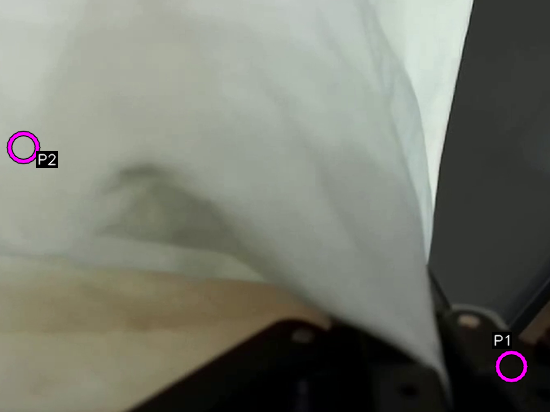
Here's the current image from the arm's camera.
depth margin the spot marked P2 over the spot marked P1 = 10 cm
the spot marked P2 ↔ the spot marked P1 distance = 17 cm
